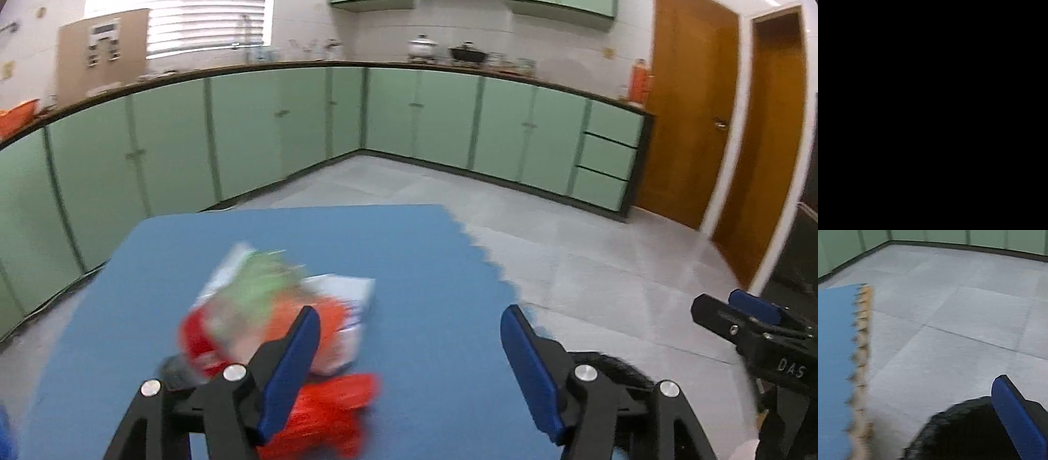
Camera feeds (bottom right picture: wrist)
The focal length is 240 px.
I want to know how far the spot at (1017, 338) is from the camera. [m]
around 1.093 meters
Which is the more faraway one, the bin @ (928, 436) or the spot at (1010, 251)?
the spot at (1010, 251)
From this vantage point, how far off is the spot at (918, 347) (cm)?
around 110.0 centimeters
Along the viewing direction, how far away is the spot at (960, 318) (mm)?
around 1256 millimeters
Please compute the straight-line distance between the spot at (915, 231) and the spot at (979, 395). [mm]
around 1941 millimeters
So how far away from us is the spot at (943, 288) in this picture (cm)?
around 153.5 centimeters
